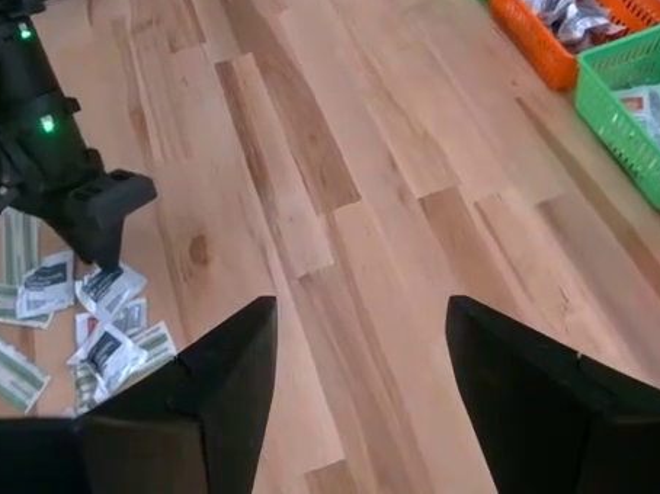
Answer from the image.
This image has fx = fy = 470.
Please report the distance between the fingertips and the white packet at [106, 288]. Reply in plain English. Right now, the white packet at [106, 288] is 361 mm from the gripper tips.
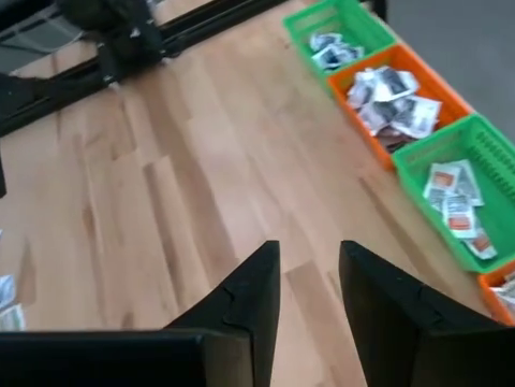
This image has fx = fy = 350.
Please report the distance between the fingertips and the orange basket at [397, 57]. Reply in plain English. Right now, the orange basket at [397, 57] is 437 mm from the gripper tips.
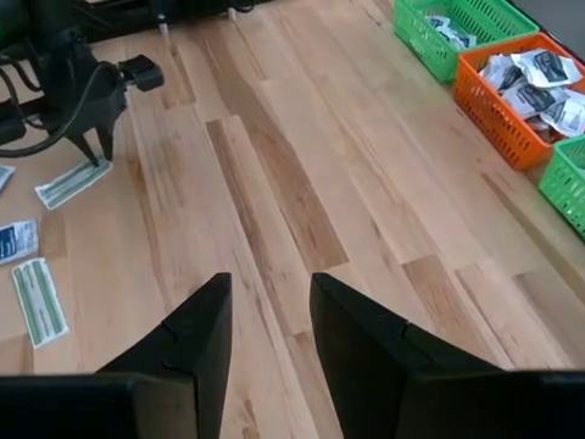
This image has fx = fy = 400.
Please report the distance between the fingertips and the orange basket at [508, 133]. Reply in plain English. Right now, the orange basket at [508, 133] is 427 mm from the gripper tips.
